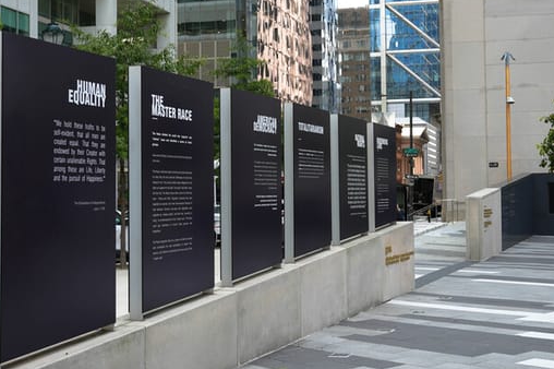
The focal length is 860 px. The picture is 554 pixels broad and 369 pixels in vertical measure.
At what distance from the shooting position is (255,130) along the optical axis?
32.3ft

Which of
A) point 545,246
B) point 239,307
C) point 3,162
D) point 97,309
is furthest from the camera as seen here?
point 545,246

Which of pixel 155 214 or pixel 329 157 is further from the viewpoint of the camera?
pixel 329 157

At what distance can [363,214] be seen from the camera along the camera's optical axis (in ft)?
44.6

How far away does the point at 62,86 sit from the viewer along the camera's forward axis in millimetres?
6392

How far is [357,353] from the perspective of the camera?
9.44 meters

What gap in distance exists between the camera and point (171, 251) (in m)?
8.01

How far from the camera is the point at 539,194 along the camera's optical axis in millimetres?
28993

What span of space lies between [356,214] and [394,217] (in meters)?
2.15

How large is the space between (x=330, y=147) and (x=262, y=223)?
285 centimetres

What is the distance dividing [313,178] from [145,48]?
11538mm

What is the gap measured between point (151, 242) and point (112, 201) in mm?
813

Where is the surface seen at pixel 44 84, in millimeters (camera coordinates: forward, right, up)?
(6202, -1638, 706)

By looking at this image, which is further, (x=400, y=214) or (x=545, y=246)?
(x=400, y=214)

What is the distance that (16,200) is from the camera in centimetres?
594

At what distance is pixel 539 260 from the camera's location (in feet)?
67.6

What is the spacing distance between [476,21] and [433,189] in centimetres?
3181

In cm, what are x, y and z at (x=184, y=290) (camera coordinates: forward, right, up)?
(822, -86, -100)

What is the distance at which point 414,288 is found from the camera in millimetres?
15201

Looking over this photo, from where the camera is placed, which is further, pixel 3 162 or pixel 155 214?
pixel 155 214

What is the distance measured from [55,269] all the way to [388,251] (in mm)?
8314

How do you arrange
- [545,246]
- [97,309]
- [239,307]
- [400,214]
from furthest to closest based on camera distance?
[400,214], [545,246], [239,307], [97,309]

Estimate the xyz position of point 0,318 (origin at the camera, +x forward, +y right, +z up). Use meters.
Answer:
(5.82, -1.81, -0.87)
